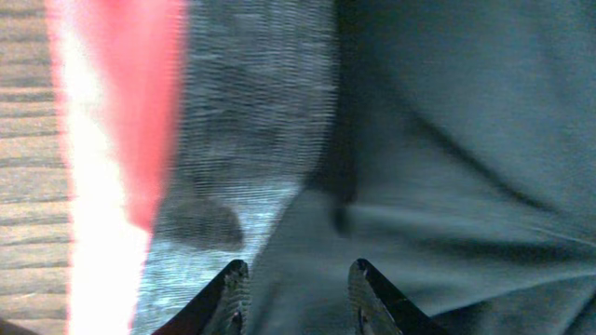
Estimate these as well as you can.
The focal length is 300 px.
**left/right + up/down from the tool axis to the black fabric garment located at x=448, y=194
Use a full sentence.**
Lining up the fingers on the black fabric garment located at x=448, y=194 means moving them 6.0 centimetres right and 1.0 centimetres up.

**What is the depth value of the black fabric garment located at x=448, y=194? Use a full sentence.**
The picture puts the black fabric garment located at x=448, y=194 at a depth of 12.0 centimetres.

